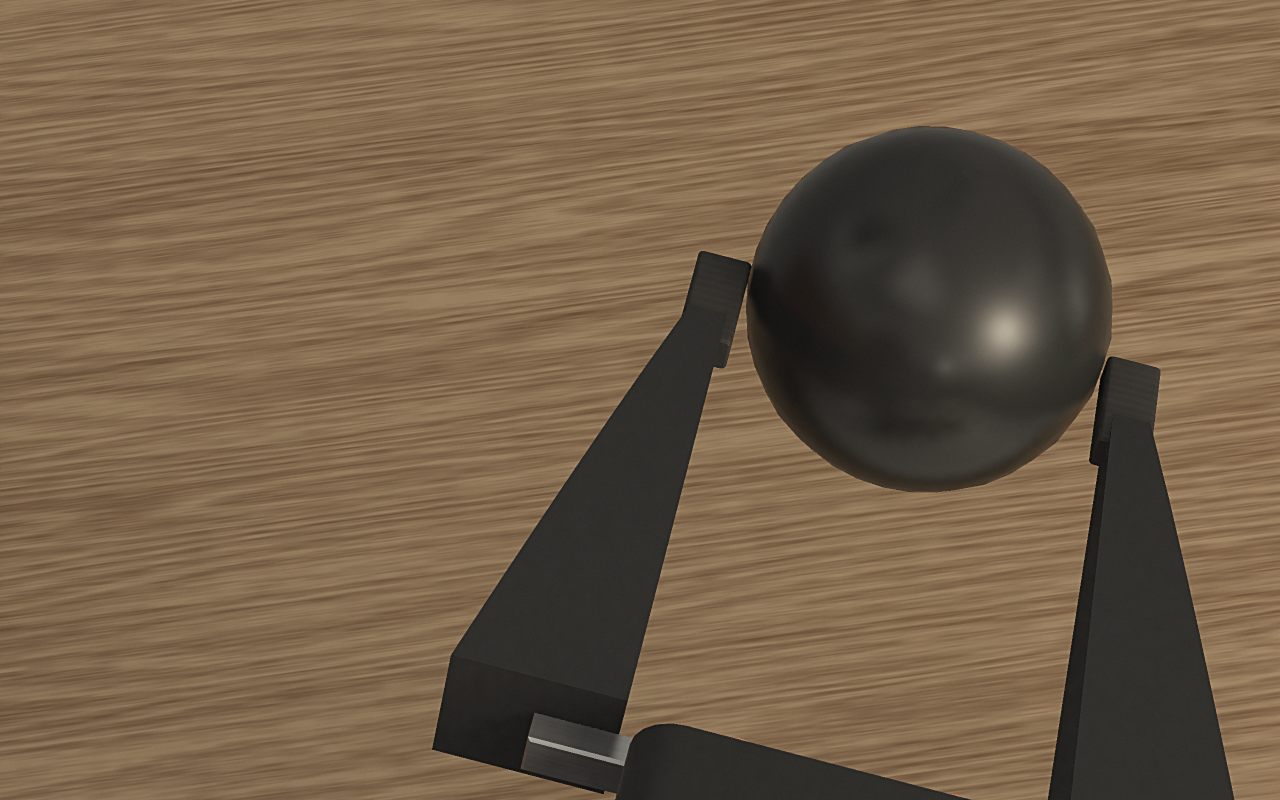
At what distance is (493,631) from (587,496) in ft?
0.123

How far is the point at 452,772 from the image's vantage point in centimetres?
217.3

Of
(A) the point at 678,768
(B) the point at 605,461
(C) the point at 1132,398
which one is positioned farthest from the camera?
(C) the point at 1132,398

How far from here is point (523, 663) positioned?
0.541 m

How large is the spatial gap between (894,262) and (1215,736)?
10.2cm

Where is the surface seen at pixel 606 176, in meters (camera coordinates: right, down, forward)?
(-0.024, -0.163, 2.534)

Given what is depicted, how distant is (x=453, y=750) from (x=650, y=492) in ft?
0.183

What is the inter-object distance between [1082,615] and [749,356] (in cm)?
181.5

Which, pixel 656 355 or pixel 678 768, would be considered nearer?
pixel 678 768

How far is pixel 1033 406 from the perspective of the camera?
2.000ft

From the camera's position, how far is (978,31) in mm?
2613

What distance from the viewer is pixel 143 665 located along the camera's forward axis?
225.1cm

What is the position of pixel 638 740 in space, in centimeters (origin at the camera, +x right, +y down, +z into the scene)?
(0.0, 5.2, 53.2)

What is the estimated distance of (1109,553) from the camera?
587 mm

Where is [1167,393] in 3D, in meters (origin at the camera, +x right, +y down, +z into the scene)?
(0.357, -0.004, 2.347)

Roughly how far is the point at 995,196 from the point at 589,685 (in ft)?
0.412

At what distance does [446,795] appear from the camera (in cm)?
216.1

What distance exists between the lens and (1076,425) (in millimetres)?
2333

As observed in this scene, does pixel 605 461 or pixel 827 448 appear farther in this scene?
pixel 827 448

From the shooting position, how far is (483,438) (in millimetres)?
2365

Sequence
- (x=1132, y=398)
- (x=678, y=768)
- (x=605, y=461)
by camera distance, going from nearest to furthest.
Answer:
(x=678, y=768)
(x=605, y=461)
(x=1132, y=398)

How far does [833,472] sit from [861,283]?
1.721 metres
